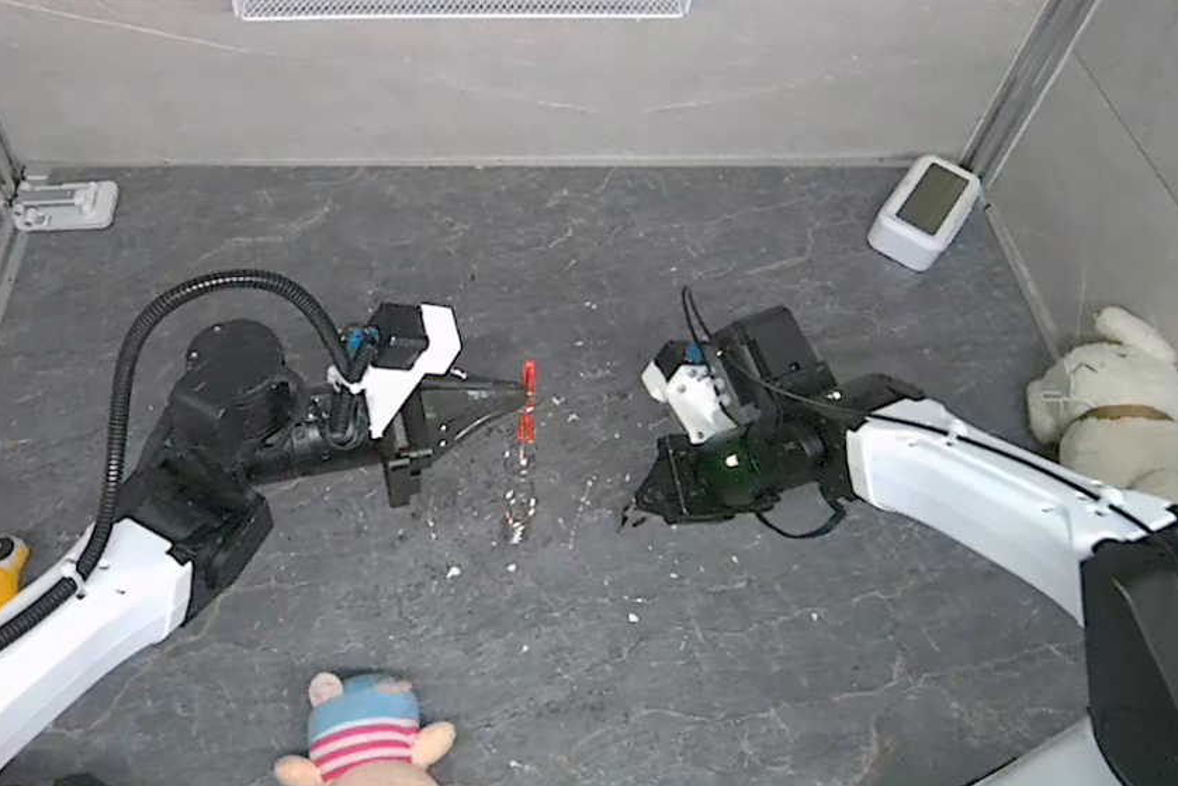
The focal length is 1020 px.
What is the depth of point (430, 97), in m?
1.20
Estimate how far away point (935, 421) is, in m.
0.62
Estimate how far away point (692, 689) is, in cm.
85.4
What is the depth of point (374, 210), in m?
1.20
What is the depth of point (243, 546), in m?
0.61
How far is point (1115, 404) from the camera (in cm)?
93.0
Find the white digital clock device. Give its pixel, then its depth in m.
(936, 197), 1.149 m
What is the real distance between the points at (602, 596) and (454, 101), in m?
0.58
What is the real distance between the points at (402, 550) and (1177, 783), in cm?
59.8
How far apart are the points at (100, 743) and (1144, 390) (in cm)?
96.1
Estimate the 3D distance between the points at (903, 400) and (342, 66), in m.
0.73
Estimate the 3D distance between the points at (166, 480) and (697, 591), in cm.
51.1
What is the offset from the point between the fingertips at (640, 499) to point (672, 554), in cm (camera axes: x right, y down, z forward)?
3.4, 5.6, 2.8
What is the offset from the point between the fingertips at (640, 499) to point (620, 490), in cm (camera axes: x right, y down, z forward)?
-0.5, 0.8, 7.2
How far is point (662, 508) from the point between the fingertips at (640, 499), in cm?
9.3
